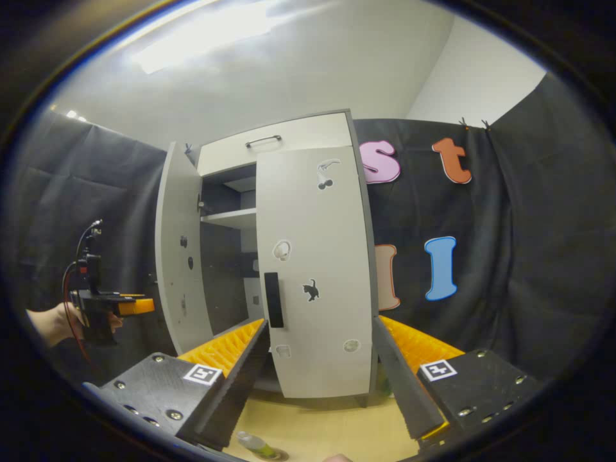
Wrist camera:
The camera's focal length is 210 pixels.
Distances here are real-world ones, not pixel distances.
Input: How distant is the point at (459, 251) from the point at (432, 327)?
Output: Approx. 41.0 centimeters.
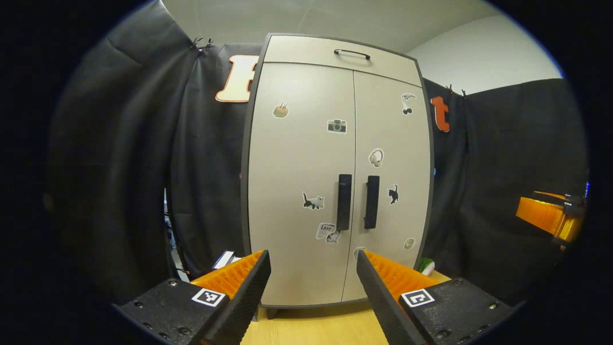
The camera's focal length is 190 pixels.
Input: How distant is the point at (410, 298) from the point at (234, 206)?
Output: Approx. 77.0 centimeters.
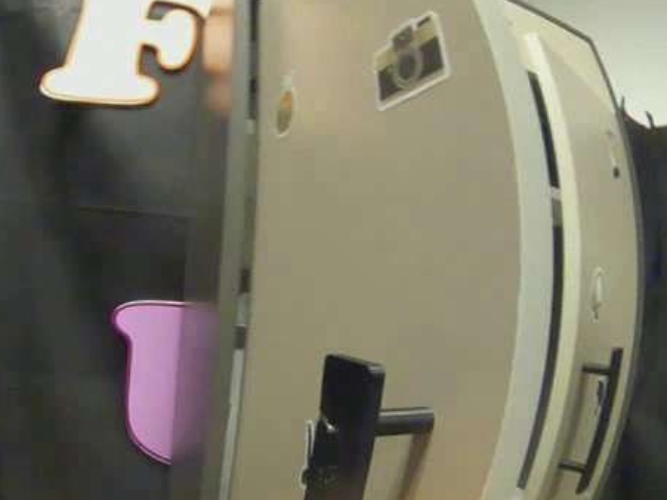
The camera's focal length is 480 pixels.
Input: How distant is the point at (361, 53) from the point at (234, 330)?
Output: Approx. 22.1 centimeters.
